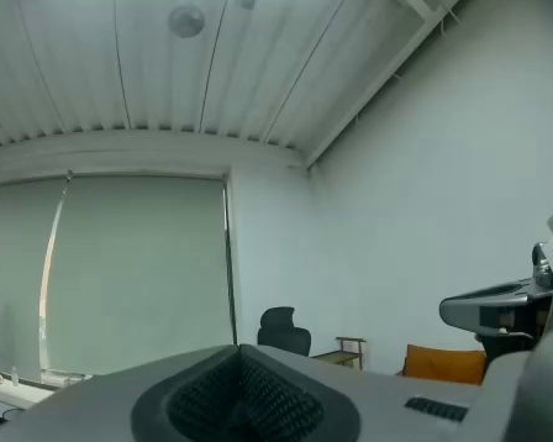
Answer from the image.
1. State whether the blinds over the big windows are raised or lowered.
The blinds are lowered.
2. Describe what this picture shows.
A room with white walls and a ribbed white ceiling, seen over a dark gripper, with covered windows on the left, some chairs, and grey and black equipment on the right.
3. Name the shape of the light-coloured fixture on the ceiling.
Round
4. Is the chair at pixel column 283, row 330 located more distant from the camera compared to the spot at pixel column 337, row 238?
nope
